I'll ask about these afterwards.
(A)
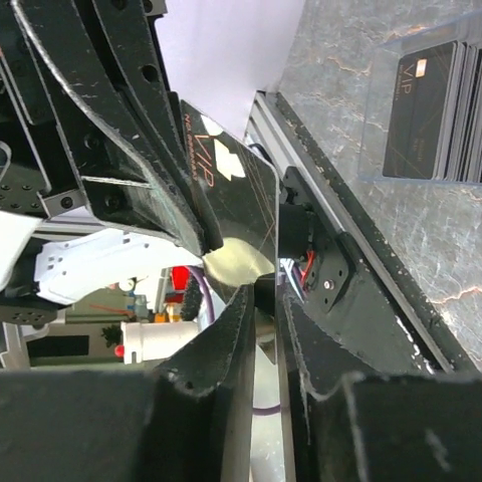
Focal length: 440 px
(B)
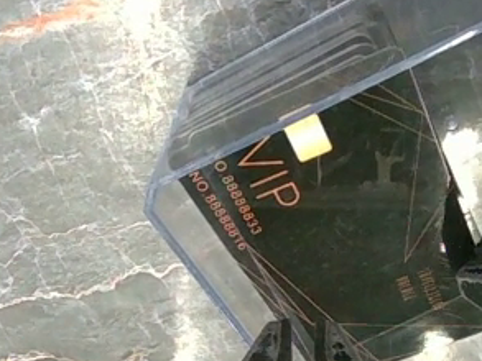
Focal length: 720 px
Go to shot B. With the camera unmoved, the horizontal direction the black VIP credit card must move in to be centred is left.
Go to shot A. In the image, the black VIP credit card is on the right.
